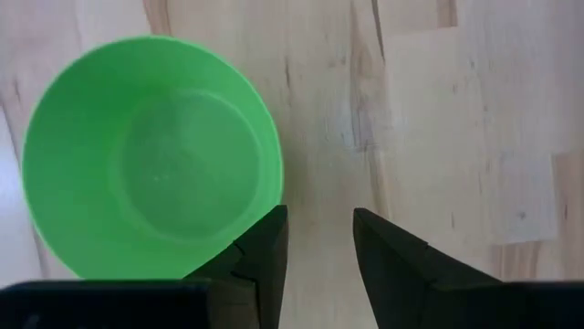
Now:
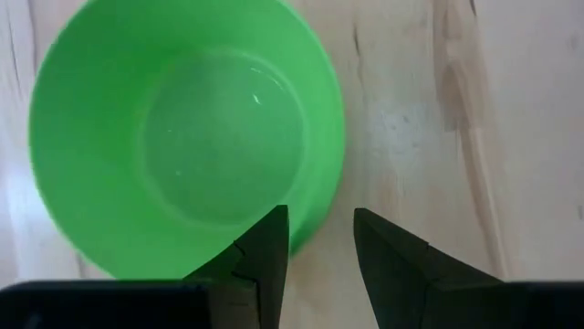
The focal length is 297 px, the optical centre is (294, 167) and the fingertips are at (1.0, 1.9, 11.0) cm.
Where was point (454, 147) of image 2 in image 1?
[364, 165]
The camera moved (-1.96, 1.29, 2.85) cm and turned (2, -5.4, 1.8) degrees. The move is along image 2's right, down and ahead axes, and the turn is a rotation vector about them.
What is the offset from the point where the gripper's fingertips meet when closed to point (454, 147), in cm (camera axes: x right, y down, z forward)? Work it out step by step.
Match in image 1: (364, 165)
Lens distortion: small
Corrected for the turn = (364, 165) rotated by (-2, 5.4, -1.8) degrees = (394, 173)
Disparity in x = 394 - 454 = -60 px
Pixels from centre = 394 - 294 = 100 px
Depth = (focal length · move right - pixels from centre · move ahead) / disparity = (297 · (-1.96) - 100 · 2.85) / (-60) = (-582.12 - 285) / (-60) = -867.12 / (-60) = 14.5 cm
Right of the camera = (x - centre x) · depth / focal length = (454 - 294) · 14.5 / 297 = 7.8 cm
Down from the camera = (y - centre y) · depth / focal length = (147 - 167) · 14.5 / 297 = -1.0 cm
From the fingertips = (right, down, depth) - fingertips = (7.8, -1.0, 14.5) - (1.0, 1.9, 11.0) = (6.8, -2.9, 3.5) cm
Would closing now pinch that exact spot? no
